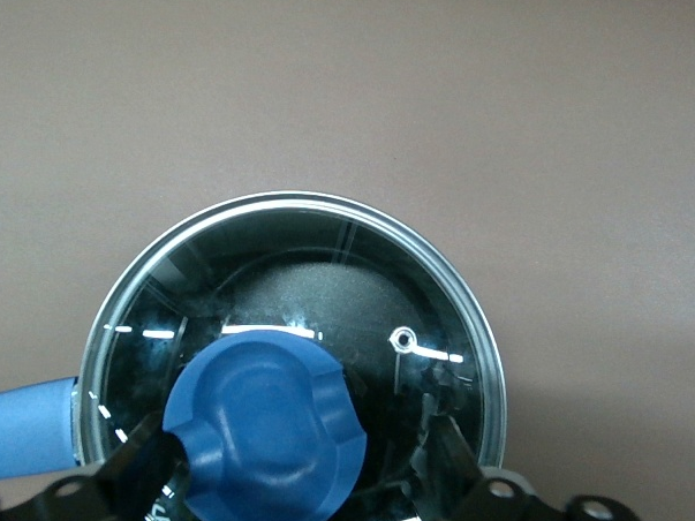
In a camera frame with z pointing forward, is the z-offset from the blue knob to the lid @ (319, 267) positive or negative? Positive.
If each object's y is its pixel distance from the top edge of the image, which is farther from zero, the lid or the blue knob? The blue knob.
